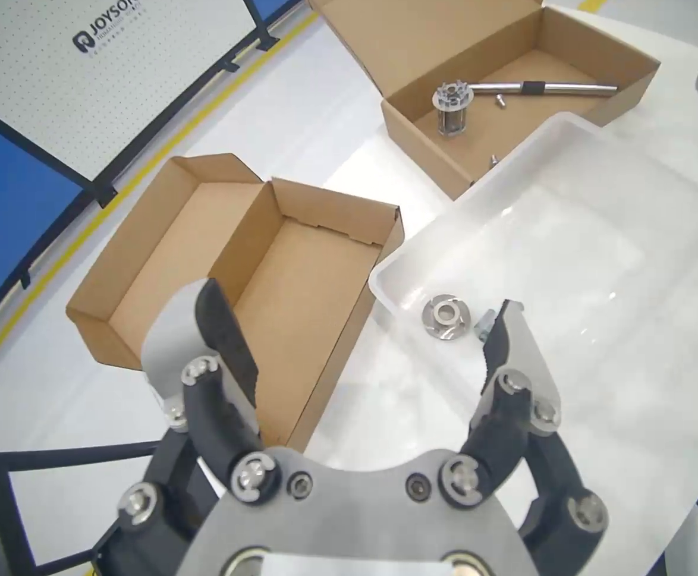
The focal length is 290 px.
The surface at (x=323, y=138) is at a depth of 131.5cm.
The surface at (x=433, y=290) lies at a distance from the surface at (x=455, y=168) of about 15.1cm.
Between the surface at (x=455, y=168) and the surface at (x=270, y=119), the greater distance from the camera belongs to the surface at (x=270, y=119).
The vector from the surface at (x=270, y=119) to the surface at (x=323, y=138) has a length of 36.8cm.
Between the surface at (x=49, y=491) and the surface at (x=565, y=265), the one closer to the camera is the surface at (x=565, y=265).
For the surface at (x=148, y=158) versus the surface at (x=433, y=290), closer to the camera is the surface at (x=433, y=290).
